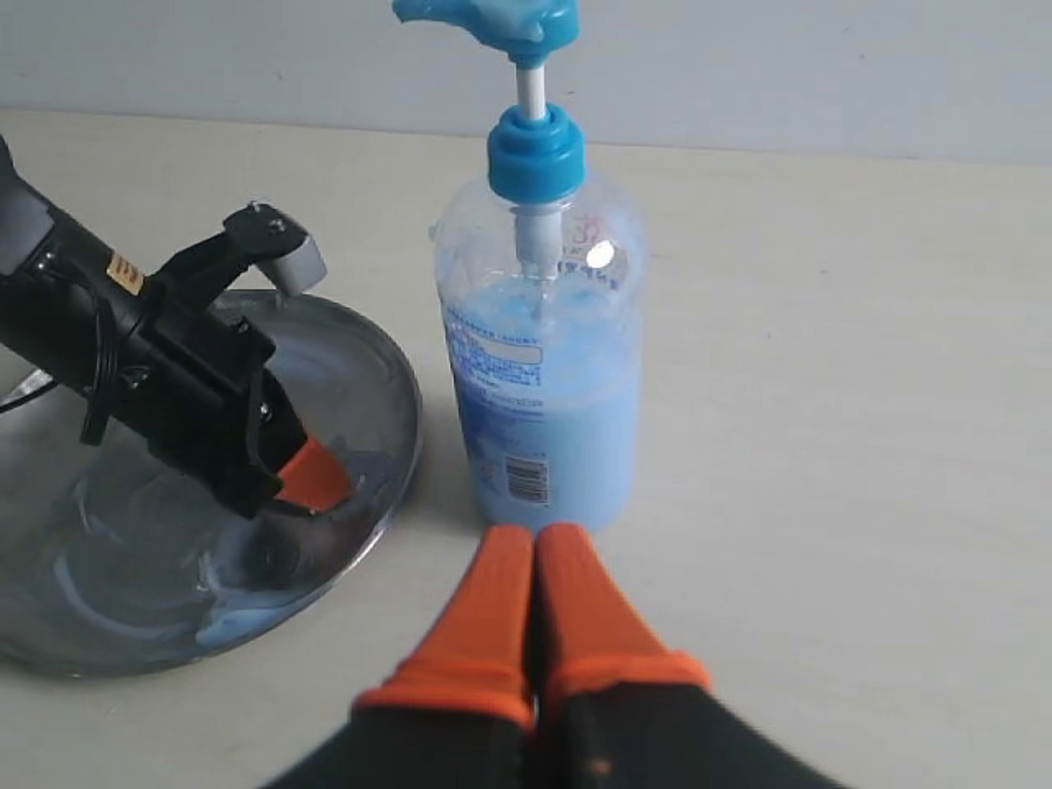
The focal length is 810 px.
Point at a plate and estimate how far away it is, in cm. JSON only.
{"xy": [372, 385], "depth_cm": 49.1}
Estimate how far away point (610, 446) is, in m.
0.367
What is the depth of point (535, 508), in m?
0.387
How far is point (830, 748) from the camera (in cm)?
34.0
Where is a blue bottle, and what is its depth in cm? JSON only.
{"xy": [541, 378], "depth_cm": 31.8}
